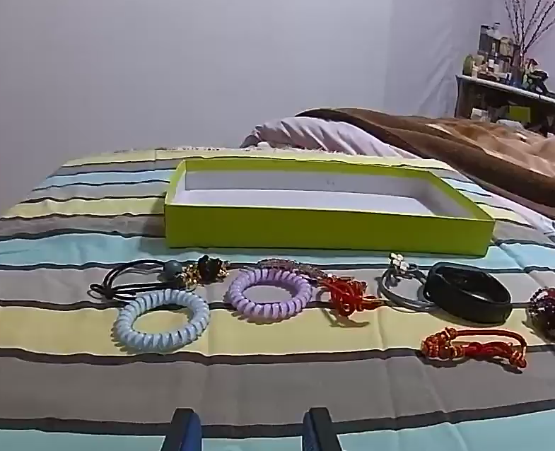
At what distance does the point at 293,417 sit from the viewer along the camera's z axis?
179 mm

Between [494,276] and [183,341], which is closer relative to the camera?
[183,341]

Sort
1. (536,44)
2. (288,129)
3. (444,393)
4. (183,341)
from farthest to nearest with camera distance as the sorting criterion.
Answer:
1. (536,44)
2. (288,129)
3. (183,341)
4. (444,393)

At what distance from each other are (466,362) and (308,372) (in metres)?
0.09

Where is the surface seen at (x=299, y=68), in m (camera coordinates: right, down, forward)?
(0.095, -0.657, 1.734)

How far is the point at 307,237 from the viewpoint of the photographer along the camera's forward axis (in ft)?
1.10

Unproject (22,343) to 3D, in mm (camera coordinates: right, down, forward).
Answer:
(-145, 62, 210)

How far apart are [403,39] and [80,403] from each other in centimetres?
226.4

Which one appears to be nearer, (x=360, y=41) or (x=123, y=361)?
(x=123, y=361)

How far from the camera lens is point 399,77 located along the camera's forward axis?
2112mm

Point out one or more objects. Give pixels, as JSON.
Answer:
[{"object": "dark beaded bracelet", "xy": [551, 308]}, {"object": "black wristband", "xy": [467, 295]}, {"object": "blue coil band", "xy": [161, 319]}, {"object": "red knotted cord", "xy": [476, 346]}, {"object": "black hair tie", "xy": [130, 279]}, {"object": "purple coil band", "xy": [270, 295]}]

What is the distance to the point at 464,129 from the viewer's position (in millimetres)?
1149

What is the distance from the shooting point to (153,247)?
0.33 m

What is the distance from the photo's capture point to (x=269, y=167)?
468mm

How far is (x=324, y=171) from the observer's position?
0.48 m

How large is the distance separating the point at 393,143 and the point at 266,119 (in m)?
0.93

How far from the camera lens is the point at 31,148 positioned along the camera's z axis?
1.22m

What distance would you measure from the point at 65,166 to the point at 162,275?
1.223ft
